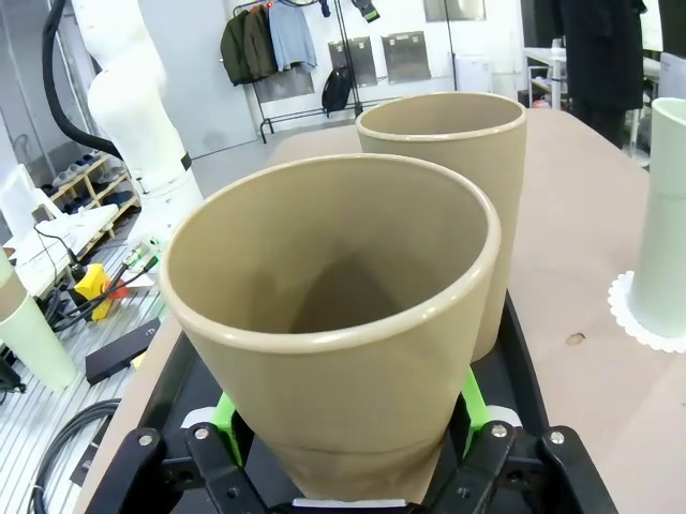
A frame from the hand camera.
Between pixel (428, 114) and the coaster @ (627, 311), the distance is 0.216 m.
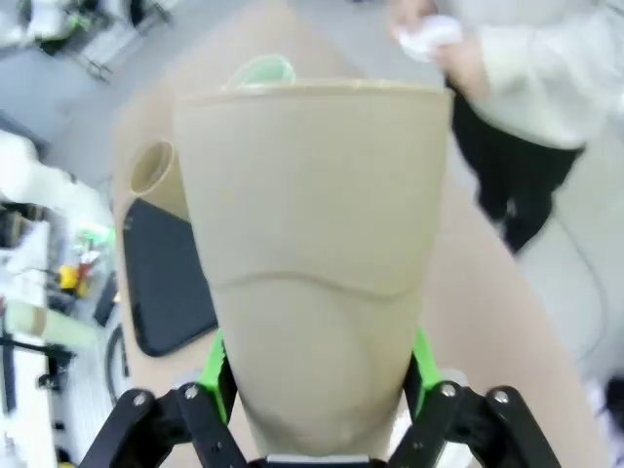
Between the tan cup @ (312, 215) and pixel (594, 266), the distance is 1.418 m.
